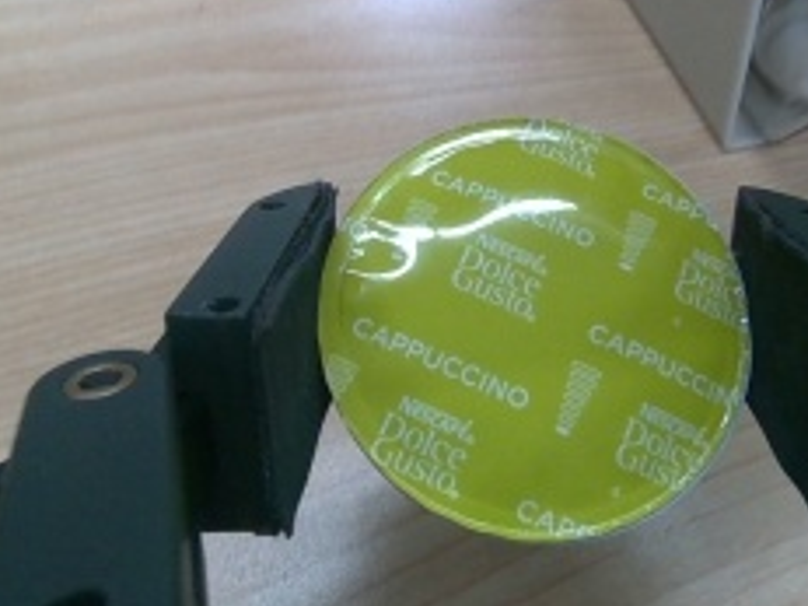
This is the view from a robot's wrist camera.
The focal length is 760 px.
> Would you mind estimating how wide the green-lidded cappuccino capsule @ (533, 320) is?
4.8 cm
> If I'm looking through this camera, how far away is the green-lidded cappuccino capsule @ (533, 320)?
8.3 cm
